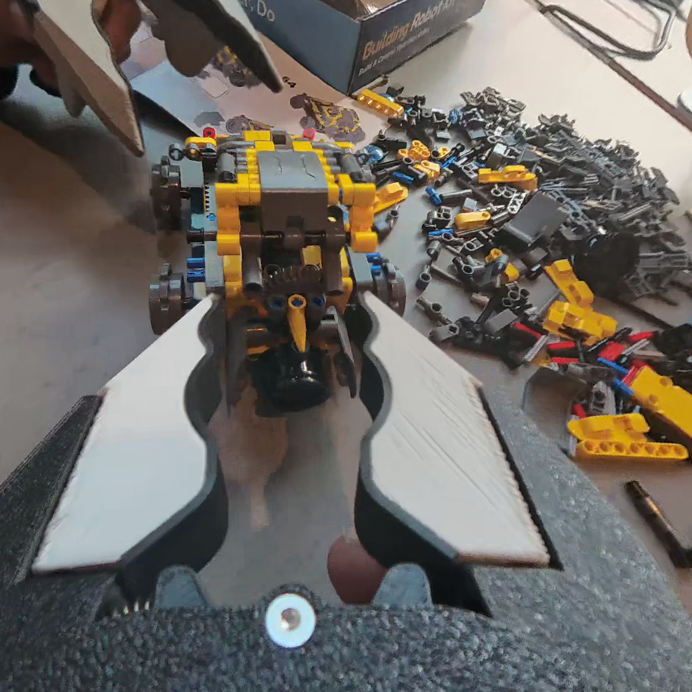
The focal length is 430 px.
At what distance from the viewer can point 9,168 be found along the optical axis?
0.828 feet

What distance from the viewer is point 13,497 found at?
0.209 feet

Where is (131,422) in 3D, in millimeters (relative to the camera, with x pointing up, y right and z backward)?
(-15, -43, -80)

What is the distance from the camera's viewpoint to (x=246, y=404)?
0.699 feet

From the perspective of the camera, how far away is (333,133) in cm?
33.3

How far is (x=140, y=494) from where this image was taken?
0.220 feet

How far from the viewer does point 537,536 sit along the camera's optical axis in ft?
0.230

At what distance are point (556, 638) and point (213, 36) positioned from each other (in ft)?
0.974

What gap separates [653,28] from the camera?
1.754 ft

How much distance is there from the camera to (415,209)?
12.23 inches

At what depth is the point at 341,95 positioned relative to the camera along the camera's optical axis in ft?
1.183

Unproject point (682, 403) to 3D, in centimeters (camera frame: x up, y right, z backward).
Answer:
(-3.0, 17.7, -26.2)

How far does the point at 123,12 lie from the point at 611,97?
0.427 metres

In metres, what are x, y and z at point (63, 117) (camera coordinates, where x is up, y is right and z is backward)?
(0.164, -0.205, -0.283)

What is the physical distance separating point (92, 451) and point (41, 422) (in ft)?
0.492
